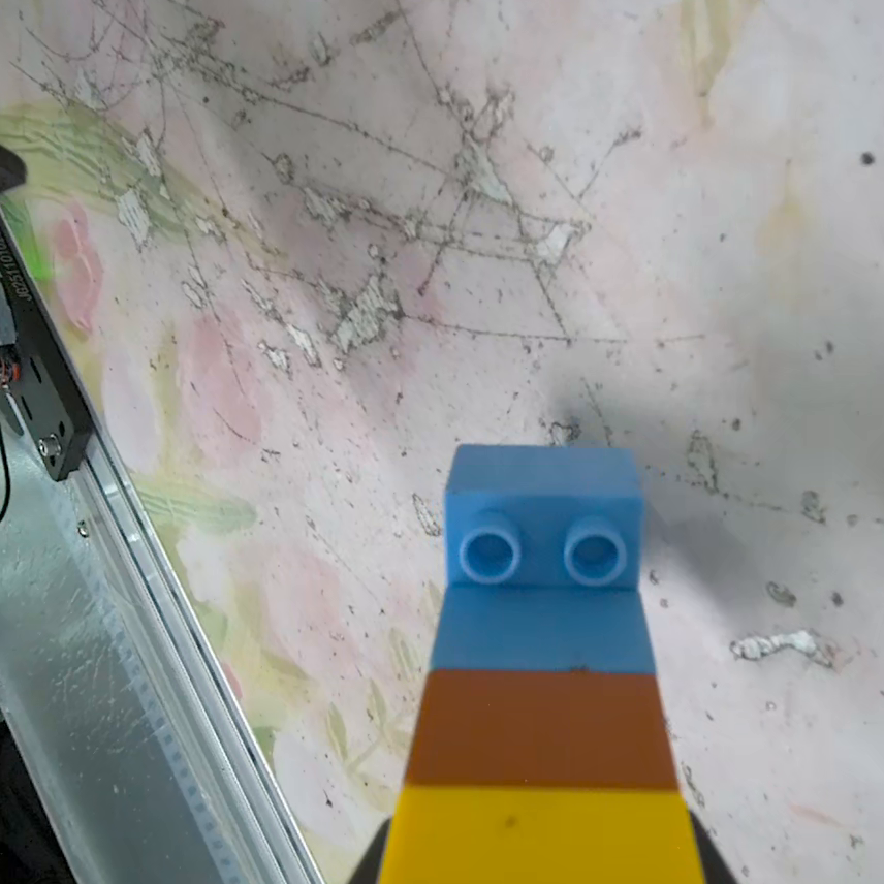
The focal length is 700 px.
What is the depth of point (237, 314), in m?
0.259
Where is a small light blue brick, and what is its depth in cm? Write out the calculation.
Location: (527, 496)
Opposite edges: (445, 516), (642, 520)
Size in pixels = sqrt((642 - 445)^2 + (520 - 516)^2) = 197 px
Actual size: about 3.1 cm
Depth = focal length * actual size / size in pixels = 700 * 3.1 / 197 = 11.0 cm
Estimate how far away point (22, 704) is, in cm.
67.3
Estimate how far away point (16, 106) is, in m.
0.337
